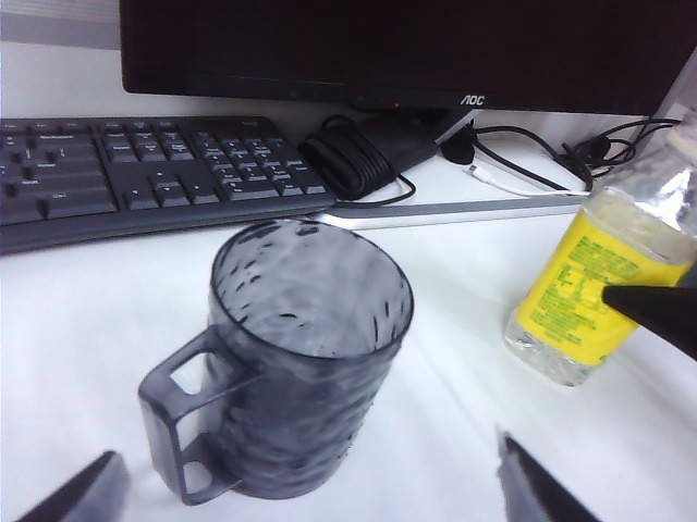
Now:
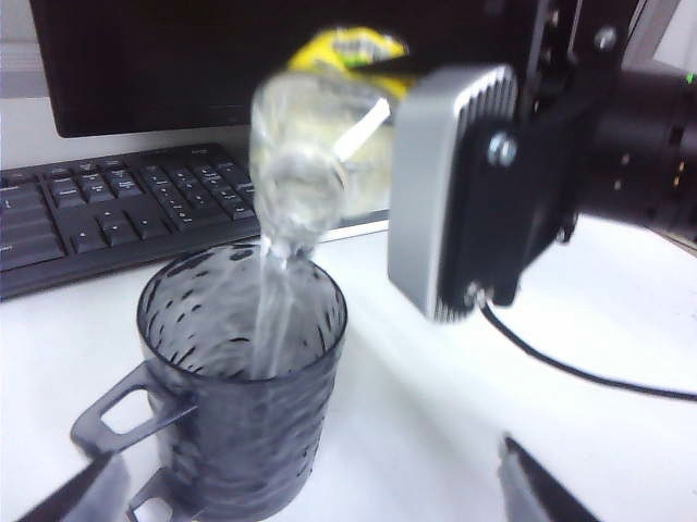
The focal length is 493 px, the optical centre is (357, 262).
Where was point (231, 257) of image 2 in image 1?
[298, 232]
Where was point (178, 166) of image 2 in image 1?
[229, 136]
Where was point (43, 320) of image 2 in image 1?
[89, 272]
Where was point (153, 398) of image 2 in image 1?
[216, 363]
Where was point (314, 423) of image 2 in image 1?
[365, 408]
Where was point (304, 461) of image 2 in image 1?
[346, 445]
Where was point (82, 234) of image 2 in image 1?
[134, 191]
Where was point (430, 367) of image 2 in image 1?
[465, 367]
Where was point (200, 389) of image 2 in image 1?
[269, 359]
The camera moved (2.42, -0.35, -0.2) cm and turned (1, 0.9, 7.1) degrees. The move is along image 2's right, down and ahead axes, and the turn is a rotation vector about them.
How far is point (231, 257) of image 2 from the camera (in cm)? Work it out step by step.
Match in image 1: (298, 232)
Lens distortion: small
Without the rotation = (298, 232) rotated by (-1, -0.9, -7.1) degrees = (287, 249)
Parallax in x = 287 - 231 = 56 px
Pixels from centre = 287 - 357 = -70 px
Depth = (focal length * move right - pixels from centre * move ahead) / parallax = (493 * 2.42 - (-70) * (-0.2)) / 56 = (1193.06 - 14) / 56 = 1179.06 / 56 = 21.1 cm
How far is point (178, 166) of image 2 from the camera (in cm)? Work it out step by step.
Match in image 1: (229, 136)
Lens distortion: small
Without the rotation = (229, 136) rotated by (-1, -0.9, -7.1) degrees = (207, 162)
Parallax in x = 207 - 178 = 29 px
Pixels from centre = 207 - 357 = -150 px
Depth = (focal length * move right - pixels from centre * move ahead) / parallax = (493 * 2.42 - (-150) * (-0.2)) / 29 = (1193.06 - 30) / 29 = 1163.06 / 29 = 40.1 cm
